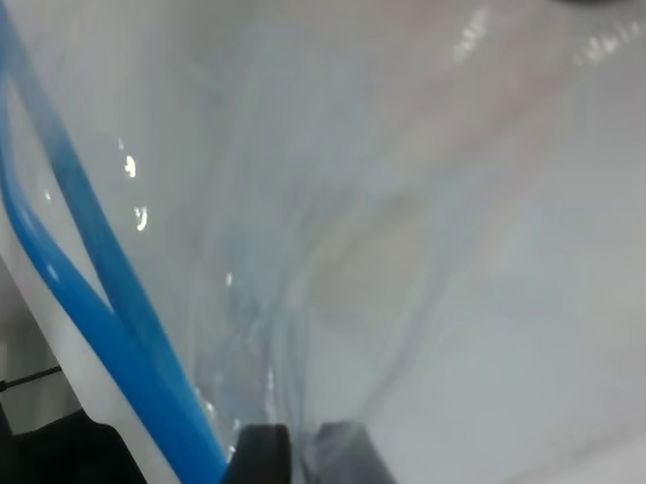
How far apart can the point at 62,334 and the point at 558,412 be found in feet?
1.500

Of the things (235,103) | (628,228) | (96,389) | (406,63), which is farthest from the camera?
(96,389)

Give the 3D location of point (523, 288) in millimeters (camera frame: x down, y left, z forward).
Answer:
(14, -59, 253)

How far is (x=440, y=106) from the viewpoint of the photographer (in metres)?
0.286

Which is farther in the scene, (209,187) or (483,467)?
(209,187)

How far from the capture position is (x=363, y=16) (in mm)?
318

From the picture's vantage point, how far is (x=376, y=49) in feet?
1.027

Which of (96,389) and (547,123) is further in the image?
(96,389)

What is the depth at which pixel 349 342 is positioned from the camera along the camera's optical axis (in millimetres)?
318

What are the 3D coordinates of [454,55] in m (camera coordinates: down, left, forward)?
(-0.061, -0.042, 0.281)

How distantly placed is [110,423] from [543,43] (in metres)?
0.394

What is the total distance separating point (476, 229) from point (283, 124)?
11.9cm

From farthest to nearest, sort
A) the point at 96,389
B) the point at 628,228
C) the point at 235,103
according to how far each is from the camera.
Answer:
the point at 96,389, the point at 235,103, the point at 628,228

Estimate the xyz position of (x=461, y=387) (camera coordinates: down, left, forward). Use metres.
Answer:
(0.046, -0.044, 0.270)

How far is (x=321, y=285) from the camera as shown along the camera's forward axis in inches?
13.12

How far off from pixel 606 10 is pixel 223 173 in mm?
209

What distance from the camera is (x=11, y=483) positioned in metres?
0.601

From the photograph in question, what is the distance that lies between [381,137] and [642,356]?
0.414 ft

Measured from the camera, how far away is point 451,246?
0.278m

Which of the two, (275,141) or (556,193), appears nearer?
(556,193)

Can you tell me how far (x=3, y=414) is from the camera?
2.136 ft

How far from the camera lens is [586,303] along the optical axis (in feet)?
0.770
